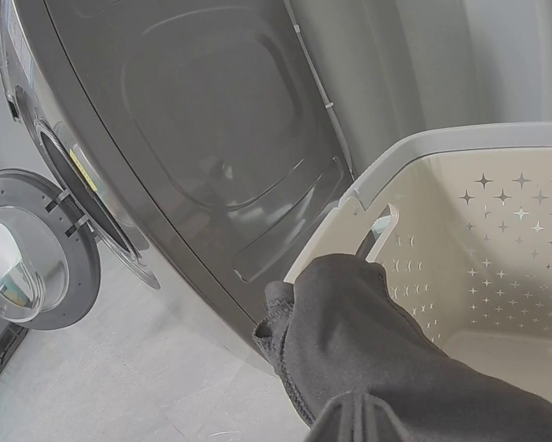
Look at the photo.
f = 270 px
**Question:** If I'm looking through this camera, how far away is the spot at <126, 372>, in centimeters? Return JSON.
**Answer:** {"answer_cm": 82.0}

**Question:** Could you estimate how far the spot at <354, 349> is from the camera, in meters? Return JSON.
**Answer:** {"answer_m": 0.098}

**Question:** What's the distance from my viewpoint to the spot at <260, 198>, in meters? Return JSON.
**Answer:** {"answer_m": 0.403}

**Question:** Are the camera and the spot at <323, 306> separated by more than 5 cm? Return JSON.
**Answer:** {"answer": true}

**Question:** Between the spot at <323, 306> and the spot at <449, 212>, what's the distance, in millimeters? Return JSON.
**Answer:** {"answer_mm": 249}

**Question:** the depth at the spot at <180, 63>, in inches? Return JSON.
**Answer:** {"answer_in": 12.5}

